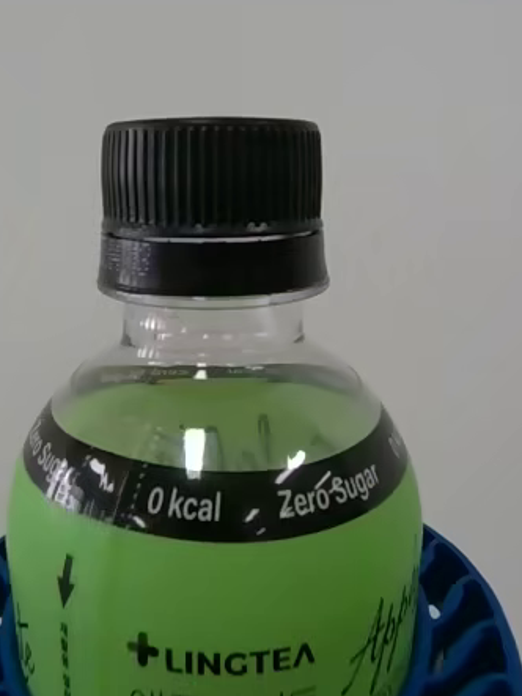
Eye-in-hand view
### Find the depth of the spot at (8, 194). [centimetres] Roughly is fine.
The spot at (8, 194) sits about 21 cm away.

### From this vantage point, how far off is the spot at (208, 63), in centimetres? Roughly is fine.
That's 21 cm.

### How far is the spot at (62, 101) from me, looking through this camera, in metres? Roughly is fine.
Roughly 0.21 m from the viewpoint.

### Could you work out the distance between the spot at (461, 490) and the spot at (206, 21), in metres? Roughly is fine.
They're about 0.18 m apart.

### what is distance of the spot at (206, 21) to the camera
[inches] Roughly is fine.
Somewhere near 8 in.

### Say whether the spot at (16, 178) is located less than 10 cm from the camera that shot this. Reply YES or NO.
NO

